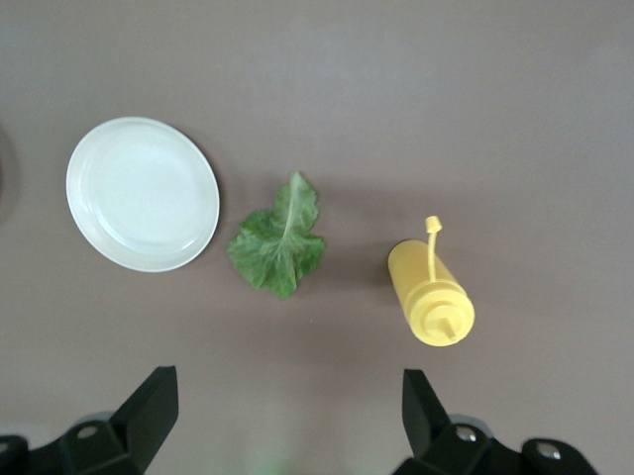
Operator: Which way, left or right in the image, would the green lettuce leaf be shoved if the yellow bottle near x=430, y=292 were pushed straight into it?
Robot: Left.
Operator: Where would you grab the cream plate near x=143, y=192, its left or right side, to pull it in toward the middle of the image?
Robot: Right.
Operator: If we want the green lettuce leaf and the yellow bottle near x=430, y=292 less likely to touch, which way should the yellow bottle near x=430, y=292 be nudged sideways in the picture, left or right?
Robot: Right.
